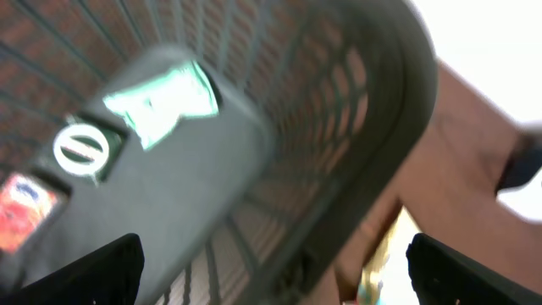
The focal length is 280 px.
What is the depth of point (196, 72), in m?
0.36
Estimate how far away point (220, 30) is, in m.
0.29
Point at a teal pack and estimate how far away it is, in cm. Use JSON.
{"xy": [172, 98], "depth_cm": 34.1}
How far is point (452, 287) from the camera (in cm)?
6.9
